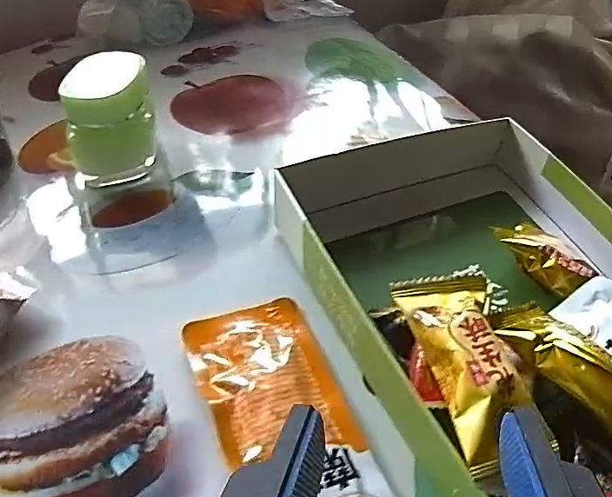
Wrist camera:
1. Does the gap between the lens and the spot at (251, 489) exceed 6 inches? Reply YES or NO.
NO
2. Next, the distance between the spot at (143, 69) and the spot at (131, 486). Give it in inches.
around 8.3 inches
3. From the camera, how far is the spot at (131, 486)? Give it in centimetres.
around 18.2 centimetres
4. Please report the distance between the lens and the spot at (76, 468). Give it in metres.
around 0.185 metres
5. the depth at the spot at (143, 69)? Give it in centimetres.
around 28.0 centimetres
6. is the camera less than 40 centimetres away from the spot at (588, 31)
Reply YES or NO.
NO
